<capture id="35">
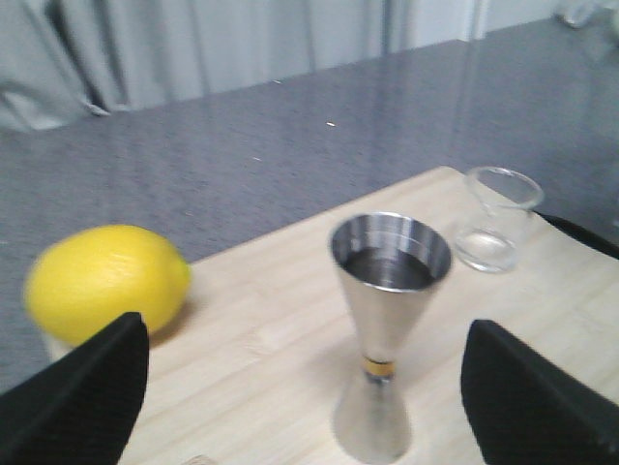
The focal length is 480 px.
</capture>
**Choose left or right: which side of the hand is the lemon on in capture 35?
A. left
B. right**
A

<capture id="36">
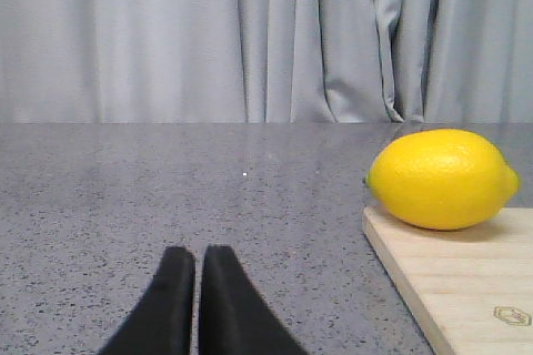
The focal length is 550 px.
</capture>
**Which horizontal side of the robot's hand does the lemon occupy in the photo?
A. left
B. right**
B

